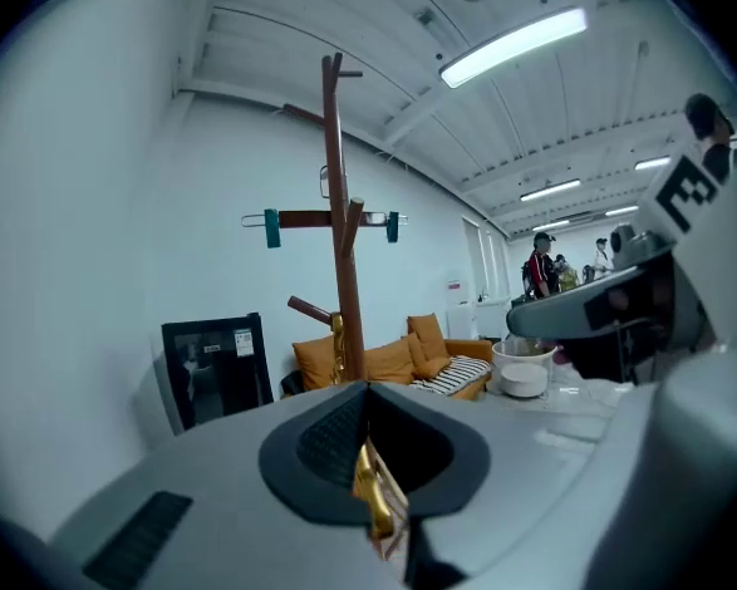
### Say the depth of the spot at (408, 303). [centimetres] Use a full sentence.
Along the camera's viewing axis, the spot at (408, 303) is 191 centimetres out.

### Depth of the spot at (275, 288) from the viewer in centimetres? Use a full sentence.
The photo places the spot at (275, 288) at a depth of 115 centimetres.

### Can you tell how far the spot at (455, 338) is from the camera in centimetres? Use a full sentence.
In this image, the depth of the spot at (455, 338) is roughly 225 centimetres.

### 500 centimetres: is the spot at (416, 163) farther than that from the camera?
no

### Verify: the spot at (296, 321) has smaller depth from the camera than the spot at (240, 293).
no

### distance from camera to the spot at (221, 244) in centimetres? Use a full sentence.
The distance between the lens and the spot at (221, 244) is 96 centimetres.

